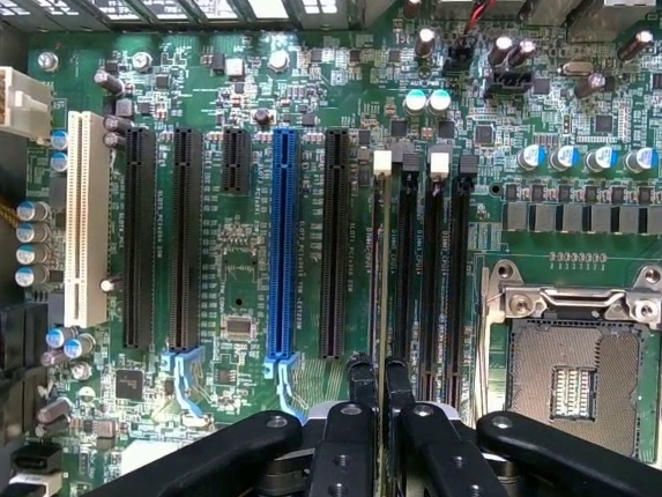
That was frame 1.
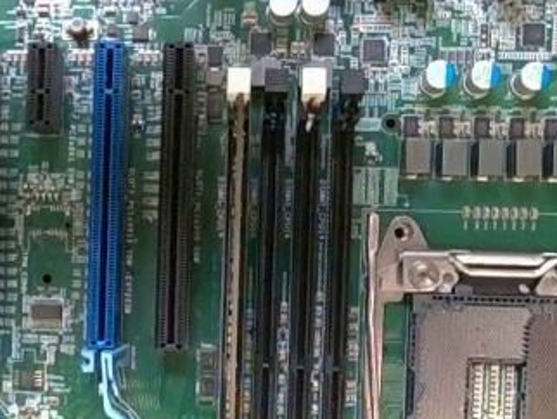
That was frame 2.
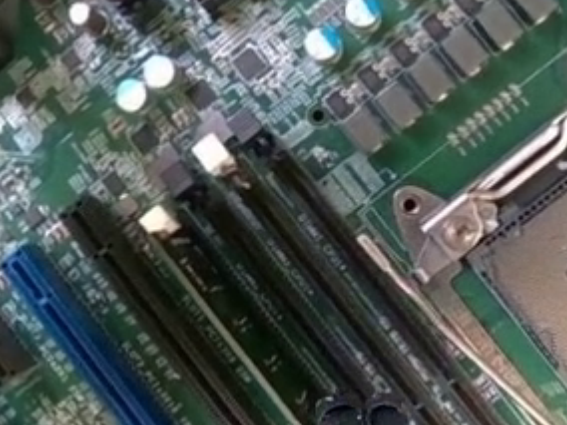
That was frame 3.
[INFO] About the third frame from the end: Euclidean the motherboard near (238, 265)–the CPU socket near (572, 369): 5.5 inches.
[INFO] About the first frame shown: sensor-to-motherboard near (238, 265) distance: 7.5 inches.
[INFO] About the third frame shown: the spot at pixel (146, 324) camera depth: 7.8 inches.
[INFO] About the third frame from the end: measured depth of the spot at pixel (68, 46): 7.6 inches.
